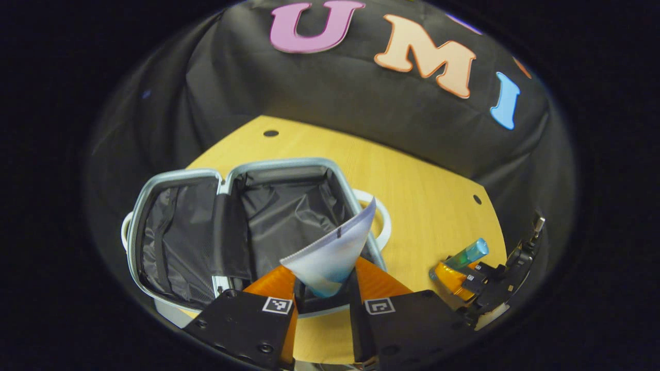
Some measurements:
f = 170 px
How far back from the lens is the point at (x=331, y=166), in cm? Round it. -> approx. 35 centimeters
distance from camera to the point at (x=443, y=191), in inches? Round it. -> approx. 18 inches
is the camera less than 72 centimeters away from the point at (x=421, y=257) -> yep
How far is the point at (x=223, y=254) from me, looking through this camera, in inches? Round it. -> approx. 7 inches
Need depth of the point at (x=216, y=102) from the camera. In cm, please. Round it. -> approx. 53 centimeters
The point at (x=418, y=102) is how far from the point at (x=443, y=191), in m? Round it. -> approx. 0.35 meters
